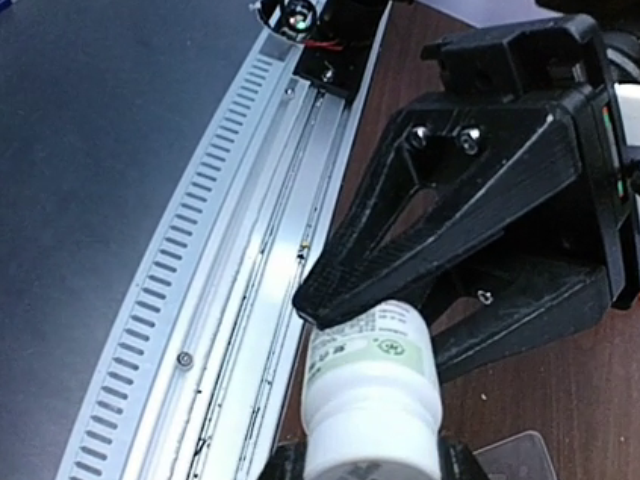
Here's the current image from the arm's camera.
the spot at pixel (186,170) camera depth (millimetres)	413
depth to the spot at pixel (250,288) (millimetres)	381
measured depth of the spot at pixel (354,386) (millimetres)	94
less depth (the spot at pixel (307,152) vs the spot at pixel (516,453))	spot at pixel (516,453)
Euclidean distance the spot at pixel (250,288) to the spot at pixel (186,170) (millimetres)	114
